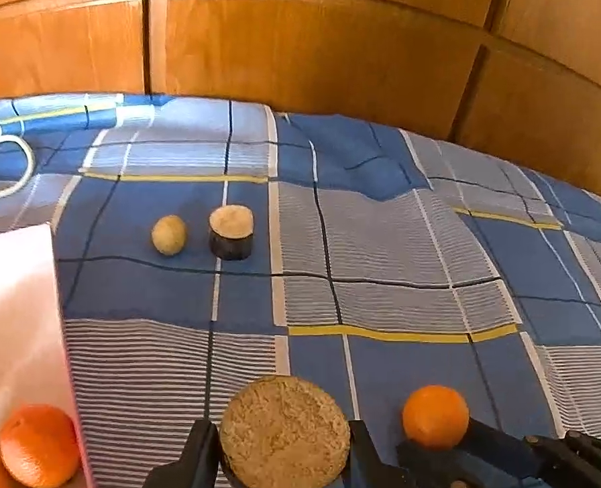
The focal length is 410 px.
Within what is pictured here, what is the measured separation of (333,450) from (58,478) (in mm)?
119

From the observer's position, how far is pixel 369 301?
27.5cm

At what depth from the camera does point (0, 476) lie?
0.383ft

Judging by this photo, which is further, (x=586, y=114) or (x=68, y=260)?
(x=586, y=114)

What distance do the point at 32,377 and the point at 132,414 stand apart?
0.063 metres

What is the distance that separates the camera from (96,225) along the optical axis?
28.2 centimetres

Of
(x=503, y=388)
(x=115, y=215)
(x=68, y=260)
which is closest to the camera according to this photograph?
(x=503, y=388)

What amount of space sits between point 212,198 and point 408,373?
20.5 centimetres

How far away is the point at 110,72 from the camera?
416mm

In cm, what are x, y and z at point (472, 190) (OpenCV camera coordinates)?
(18.6, -6.4, 42.1)

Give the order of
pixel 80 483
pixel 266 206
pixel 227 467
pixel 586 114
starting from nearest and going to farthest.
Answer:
1. pixel 227 467
2. pixel 80 483
3. pixel 266 206
4. pixel 586 114

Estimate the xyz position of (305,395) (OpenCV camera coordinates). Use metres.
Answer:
(0.002, 0.041, 0.108)

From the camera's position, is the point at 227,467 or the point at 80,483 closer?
the point at 227,467

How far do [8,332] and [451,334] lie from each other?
28.7 centimetres

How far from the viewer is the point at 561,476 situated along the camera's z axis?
5.69 inches

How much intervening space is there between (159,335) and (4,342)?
97mm

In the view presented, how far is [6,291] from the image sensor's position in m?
0.218

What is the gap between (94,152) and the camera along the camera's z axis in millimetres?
357

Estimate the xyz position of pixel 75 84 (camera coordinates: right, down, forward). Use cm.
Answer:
(-25.8, -20.3, 41.3)

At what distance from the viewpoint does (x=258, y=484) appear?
8.8cm

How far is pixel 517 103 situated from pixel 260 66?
1.133 feet

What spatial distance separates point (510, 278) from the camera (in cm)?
32.8

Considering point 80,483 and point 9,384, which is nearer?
point 80,483
